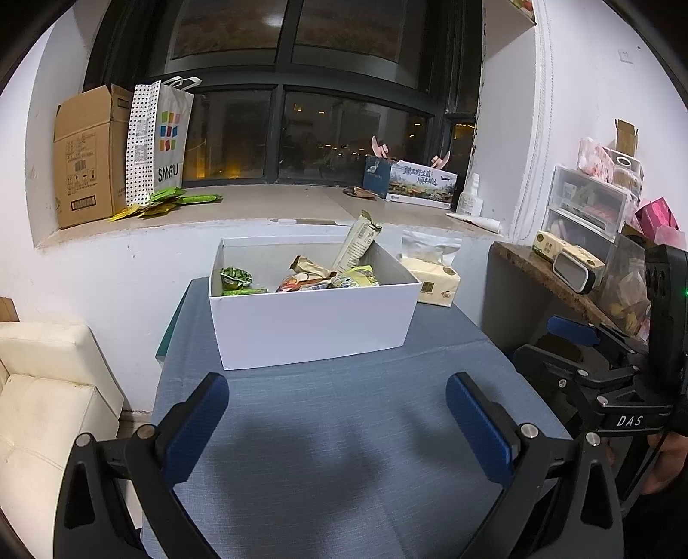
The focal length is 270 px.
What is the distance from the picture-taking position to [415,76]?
845mm

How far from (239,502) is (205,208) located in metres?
0.626

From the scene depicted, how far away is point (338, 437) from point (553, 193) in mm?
1028

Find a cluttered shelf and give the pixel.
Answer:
(568, 267)

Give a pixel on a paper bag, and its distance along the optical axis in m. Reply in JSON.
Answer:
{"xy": [159, 138], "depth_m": 0.564}

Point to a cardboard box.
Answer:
(86,155)

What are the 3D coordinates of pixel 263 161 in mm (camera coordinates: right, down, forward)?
(-304, -544, 927)

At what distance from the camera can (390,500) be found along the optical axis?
20.9cm

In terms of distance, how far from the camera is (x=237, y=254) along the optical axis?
0.454 metres

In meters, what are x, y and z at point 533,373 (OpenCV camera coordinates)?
(0.118, 0.046, 0.124)

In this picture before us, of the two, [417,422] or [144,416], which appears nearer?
[417,422]

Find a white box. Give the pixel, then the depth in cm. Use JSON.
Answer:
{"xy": [310, 323], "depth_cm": 33.1}

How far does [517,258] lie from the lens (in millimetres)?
639

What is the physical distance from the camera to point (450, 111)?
909 mm

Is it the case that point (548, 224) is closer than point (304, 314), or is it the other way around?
point (304, 314)

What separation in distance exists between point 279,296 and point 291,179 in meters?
0.853

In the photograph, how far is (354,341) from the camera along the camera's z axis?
37.7cm

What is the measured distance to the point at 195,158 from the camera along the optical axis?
32.85 inches

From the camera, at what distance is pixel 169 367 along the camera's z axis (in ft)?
1.044

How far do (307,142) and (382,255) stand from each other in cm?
75.0

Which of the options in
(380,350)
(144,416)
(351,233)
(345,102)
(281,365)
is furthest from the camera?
(345,102)

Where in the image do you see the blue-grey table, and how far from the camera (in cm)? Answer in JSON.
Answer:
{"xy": [344, 452], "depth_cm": 25.8}
